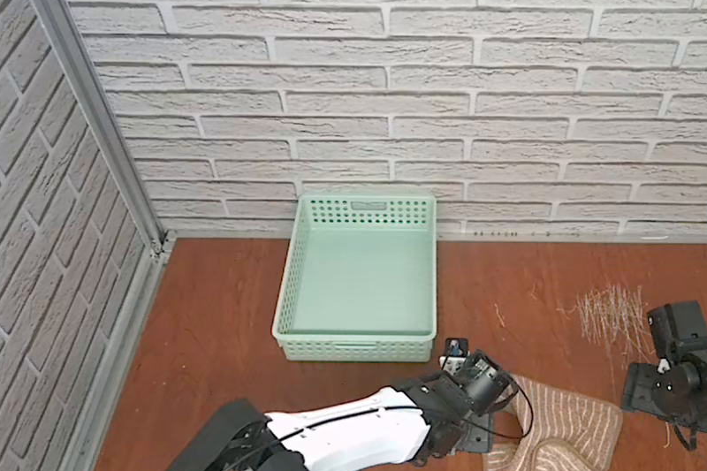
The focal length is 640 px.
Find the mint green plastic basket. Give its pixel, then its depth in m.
(361, 278), 1.174 m
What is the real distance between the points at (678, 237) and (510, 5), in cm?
58.7
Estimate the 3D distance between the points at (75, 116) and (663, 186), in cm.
100.8
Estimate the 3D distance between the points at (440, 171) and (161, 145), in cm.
49.0
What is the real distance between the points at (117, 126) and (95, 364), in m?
0.401
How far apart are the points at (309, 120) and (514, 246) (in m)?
0.441
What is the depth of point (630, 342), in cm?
108.4
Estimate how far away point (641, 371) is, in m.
0.869
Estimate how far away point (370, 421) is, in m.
0.591
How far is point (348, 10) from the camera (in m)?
0.925
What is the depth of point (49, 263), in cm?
92.8
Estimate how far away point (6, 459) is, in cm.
84.4
